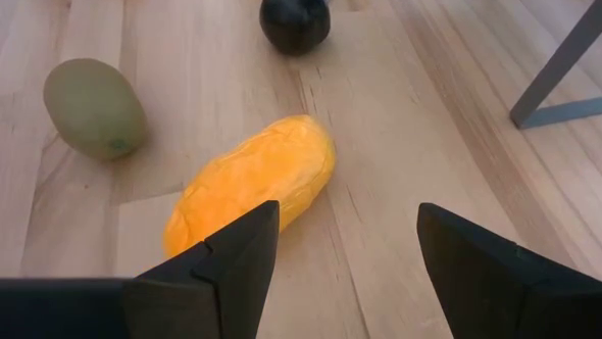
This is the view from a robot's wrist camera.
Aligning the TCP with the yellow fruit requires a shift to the left.
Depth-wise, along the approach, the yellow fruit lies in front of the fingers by 5.9 centimeters.
